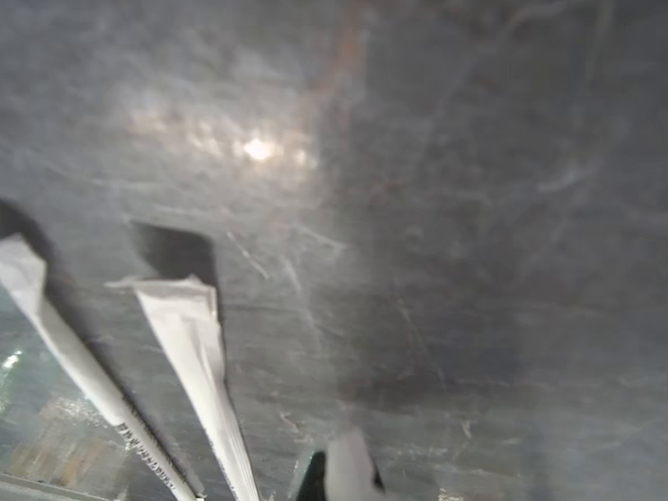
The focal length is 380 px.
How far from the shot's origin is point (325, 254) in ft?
0.20

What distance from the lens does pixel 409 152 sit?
46 mm

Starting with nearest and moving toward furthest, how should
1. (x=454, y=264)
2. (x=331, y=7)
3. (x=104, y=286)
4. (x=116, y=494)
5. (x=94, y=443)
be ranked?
1. (x=331, y=7)
2. (x=454, y=264)
3. (x=104, y=286)
4. (x=94, y=443)
5. (x=116, y=494)

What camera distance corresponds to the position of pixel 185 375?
0.297 ft

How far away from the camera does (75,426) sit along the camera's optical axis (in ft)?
0.54

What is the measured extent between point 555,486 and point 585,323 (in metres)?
0.08

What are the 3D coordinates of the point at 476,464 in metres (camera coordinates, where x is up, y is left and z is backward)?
(-0.061, -0.044, -0.114)

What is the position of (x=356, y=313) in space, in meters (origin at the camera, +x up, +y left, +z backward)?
(-0.011, -0.004, -0.071)

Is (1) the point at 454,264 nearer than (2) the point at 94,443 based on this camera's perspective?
Yes

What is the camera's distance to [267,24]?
0.129 ft

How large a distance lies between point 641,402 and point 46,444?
262mm

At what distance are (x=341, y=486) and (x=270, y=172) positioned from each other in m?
0.06

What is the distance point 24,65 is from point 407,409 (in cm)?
9.5

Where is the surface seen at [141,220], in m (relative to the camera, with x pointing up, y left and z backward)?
(0.005, 0.032, -0.063)

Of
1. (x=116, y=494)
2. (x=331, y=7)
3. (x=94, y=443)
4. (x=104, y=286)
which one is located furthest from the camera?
(x=116, y=494)

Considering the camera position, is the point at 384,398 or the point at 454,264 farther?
the point at 384,398

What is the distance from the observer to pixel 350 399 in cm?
9.7

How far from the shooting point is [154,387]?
115 mm

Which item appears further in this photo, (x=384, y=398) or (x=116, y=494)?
(x=116, y=494)

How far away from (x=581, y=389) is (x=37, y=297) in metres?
0.11

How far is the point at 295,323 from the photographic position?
7.7 cm

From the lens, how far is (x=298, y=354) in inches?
3.36
